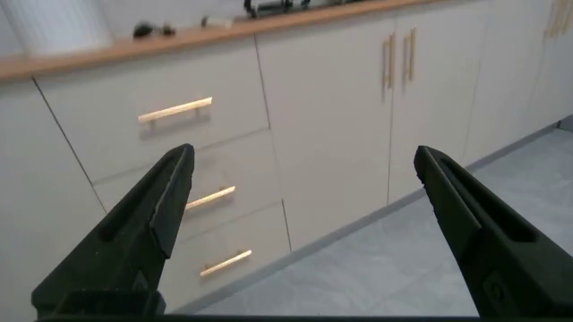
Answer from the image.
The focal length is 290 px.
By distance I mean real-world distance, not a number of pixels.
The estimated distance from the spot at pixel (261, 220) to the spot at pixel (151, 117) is forty-four centimetres.
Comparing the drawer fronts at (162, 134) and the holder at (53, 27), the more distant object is the drawer fronts.
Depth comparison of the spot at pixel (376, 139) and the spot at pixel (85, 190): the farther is the spot at pixel (376, 139).
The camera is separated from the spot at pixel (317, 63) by seventy-four centimetres.
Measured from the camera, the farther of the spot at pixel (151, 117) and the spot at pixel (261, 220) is the spot at pixel (261, 220).
